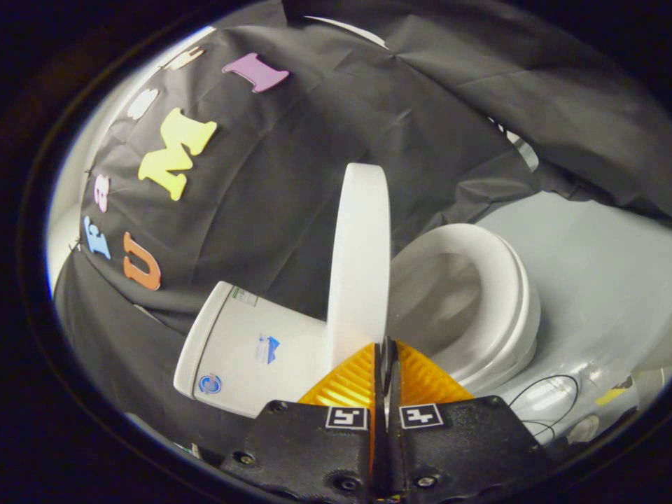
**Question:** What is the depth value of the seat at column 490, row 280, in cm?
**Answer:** about 24.4 centimetres

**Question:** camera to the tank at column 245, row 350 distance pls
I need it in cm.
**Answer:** about 40.9 centimetres

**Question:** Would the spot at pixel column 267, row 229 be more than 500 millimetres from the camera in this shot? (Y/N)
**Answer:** Y

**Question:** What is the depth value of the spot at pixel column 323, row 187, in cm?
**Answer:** about 94.7 centimetres

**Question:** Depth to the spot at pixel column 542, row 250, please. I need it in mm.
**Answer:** about 544 millimetres

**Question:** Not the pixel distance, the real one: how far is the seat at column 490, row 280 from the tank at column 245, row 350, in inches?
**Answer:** about 18.8 inches

